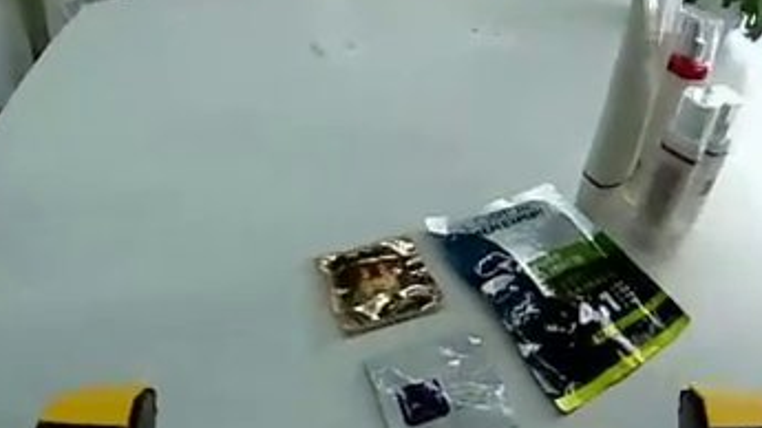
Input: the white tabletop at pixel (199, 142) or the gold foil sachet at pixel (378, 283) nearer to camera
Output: gold foil sachet
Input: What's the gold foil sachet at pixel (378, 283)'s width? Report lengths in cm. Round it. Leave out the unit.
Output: 6
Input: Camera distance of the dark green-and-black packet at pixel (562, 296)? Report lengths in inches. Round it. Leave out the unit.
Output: 11
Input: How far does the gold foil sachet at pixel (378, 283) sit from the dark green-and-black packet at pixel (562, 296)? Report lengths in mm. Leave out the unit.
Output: 113
